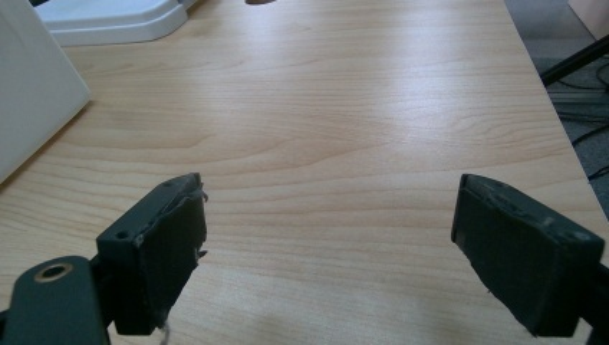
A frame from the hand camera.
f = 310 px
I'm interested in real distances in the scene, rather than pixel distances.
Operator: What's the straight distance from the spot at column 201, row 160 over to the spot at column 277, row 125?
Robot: 51 mm
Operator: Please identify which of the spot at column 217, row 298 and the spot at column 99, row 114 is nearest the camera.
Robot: the spot at column 217, row 298
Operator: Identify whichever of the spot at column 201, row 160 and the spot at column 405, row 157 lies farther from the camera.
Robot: the spot at column 201, row 160
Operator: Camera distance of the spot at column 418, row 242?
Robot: 126 mm
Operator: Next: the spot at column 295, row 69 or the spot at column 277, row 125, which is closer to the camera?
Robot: the spot at column 277, row 125
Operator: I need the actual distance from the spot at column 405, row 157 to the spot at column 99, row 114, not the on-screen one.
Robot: 232 mm
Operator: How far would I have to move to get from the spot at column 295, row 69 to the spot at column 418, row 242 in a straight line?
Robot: 168 mm
